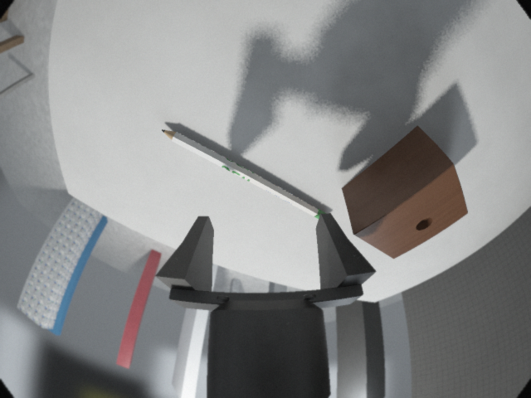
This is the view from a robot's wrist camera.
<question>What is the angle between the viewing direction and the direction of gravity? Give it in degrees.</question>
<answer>46°</answer>
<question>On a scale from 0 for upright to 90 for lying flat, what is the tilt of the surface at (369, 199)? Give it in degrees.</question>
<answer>0°</answer>
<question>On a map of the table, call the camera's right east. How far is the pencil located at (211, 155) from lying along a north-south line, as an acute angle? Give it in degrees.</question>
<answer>61°</answer>
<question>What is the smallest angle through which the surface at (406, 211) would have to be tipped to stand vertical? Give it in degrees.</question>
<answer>90°</answer>
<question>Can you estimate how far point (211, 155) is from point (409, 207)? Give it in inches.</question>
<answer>4.6 inches</answer>
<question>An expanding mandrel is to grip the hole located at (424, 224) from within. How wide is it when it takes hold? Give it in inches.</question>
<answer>0.5 inches</answer>
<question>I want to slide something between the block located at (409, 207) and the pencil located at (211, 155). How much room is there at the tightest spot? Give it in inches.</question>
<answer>0.9 inches</answer>
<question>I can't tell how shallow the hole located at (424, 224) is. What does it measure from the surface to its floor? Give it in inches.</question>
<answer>0.2 inches</answer>
